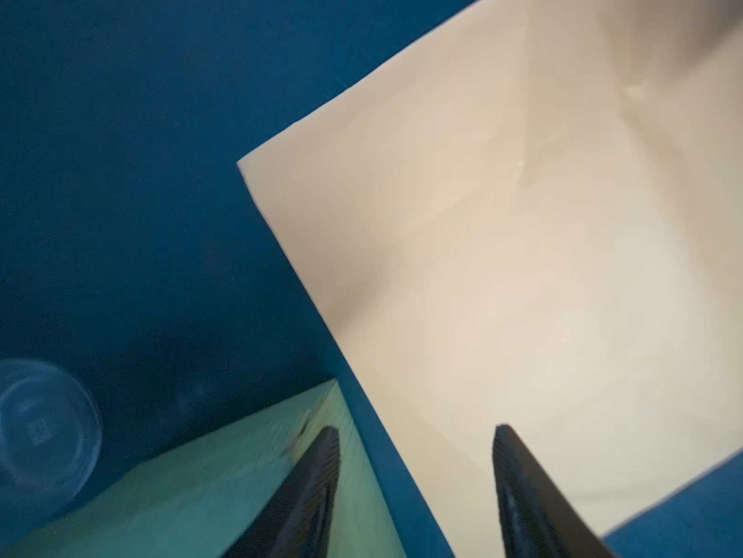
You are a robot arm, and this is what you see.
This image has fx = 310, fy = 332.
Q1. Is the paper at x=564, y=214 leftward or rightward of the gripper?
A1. Right.

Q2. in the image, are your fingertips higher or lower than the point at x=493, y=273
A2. Lower.

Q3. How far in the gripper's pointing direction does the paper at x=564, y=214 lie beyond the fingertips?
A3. 10.5 cm.

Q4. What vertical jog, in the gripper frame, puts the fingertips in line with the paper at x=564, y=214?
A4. Up 3.8 cm.

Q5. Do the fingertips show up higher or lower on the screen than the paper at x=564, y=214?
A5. Lower.

